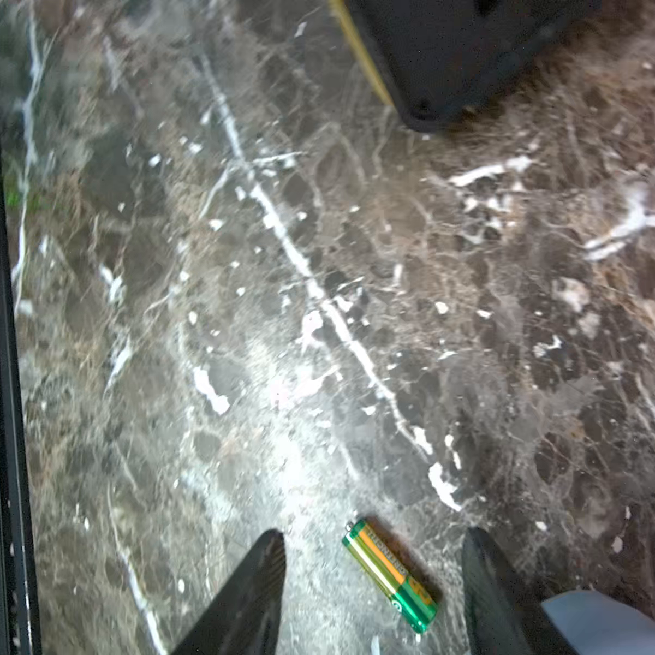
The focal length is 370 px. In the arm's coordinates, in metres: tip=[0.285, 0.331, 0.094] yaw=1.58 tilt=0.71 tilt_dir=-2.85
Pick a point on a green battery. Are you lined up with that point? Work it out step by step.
Green battery: pixel (405, 592)
Going straight down, the gripper lands at: (412, 489)
Gap right in the picture ≈ -0.003 m
Gap up in the picture ≈ -0.040 m
Picture right, in the arm's axes = (cos(yaw), sin(yaw)) = (cos(1.58), sin(1.58)) = (-0.009, 1.000)
Picture up, in the arm's axes = (-sin(yaw), cos(yaw)) = (-1.000, -0.009)
Move = gap right × picture right + gap up × picture up = -0.003 × (-0.009, 1.000) + (-0.040) × (-1.000, -0.009) = (0.040, -0.003) m
Goal = tip + move = (0.285, 0.331) + (0.040, -0.003) = (0.325, 0.328) m
Distance to move = √(0.040² + (-0.003)²) = 0.040 m
Lined up (within 0.02 m)? 0.040 ≥ 0.02, so no
